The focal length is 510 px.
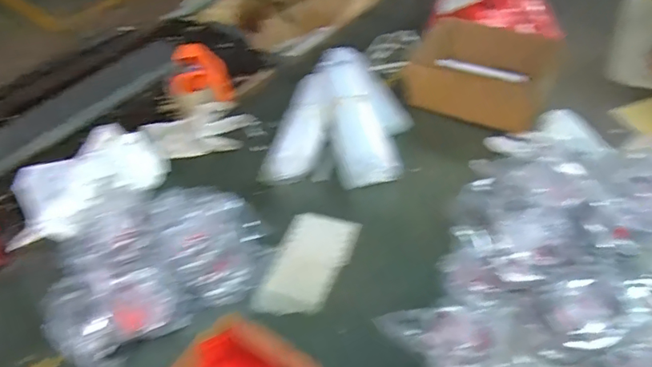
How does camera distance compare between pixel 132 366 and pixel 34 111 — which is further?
pixel 34 111

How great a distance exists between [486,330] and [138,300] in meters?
0.398

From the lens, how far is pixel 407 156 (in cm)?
74.0

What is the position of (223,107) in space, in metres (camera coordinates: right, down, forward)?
(-0.175, -0.129, 0.873)

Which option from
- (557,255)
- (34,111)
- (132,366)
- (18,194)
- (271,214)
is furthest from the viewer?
(34,111)

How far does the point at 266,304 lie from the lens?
0.636m

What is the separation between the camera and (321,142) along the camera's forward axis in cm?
77.4

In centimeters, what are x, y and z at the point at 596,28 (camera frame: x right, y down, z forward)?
(56.2, -32.2, 106.6)

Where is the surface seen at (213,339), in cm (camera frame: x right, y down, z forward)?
(-11.7, 16.2, 53.2)

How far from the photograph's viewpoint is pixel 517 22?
915 millimetres

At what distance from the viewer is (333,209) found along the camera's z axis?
739 mm

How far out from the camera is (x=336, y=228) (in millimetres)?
710

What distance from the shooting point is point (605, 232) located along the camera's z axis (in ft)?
1.789

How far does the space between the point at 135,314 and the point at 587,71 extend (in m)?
0.791

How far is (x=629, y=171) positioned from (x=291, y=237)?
433 mm

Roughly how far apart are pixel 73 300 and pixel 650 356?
620 mm

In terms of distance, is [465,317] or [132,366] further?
[132,366]

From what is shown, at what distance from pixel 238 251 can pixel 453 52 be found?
1.707 ft

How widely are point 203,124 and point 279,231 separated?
0.830ft

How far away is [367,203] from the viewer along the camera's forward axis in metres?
0.732

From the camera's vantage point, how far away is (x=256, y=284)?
26.24 inches

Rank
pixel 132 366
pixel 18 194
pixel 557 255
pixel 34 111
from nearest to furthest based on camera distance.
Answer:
1. pixel 557 255
2. pixel 132 366
3. pixel 18 194
4. pixel 34 111

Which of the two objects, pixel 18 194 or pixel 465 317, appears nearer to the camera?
pixel 465 317
